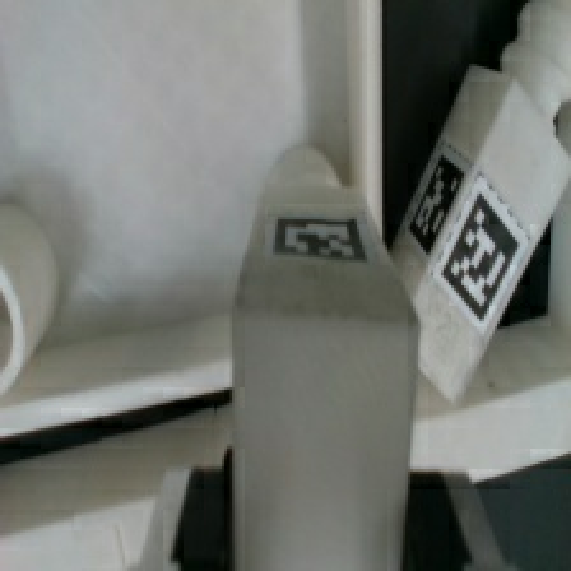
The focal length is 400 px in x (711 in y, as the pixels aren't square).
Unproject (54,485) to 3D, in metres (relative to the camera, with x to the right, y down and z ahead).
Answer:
(-0.095, 0.047, 0.164)

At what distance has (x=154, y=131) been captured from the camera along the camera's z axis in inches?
5.94

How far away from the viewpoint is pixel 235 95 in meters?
0.150

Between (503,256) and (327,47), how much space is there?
76mm

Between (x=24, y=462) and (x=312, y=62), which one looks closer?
(x=312, y=62)

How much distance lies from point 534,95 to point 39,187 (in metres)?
0.177

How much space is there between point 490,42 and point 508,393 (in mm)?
76

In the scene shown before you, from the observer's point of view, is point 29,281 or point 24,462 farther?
point 24,462

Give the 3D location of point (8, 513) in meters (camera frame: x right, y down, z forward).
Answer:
(-0.111, 0.052, 0.159)

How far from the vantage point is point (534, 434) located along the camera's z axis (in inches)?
6.21

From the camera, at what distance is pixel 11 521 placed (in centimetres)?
15.7

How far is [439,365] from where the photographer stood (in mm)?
150

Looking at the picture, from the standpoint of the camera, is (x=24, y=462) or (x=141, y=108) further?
(x=24, y=462)

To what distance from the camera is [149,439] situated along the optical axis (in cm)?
17.0

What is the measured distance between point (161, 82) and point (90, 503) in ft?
0.309

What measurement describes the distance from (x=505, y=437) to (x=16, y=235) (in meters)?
0.187

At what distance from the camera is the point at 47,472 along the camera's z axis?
0.554 feet

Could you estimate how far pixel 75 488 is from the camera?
162mm

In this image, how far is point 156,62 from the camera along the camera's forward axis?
146 millimetres

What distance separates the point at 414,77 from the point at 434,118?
0.013 meters

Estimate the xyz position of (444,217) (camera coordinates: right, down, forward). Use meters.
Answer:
(0.055, -0.013, 0.143)
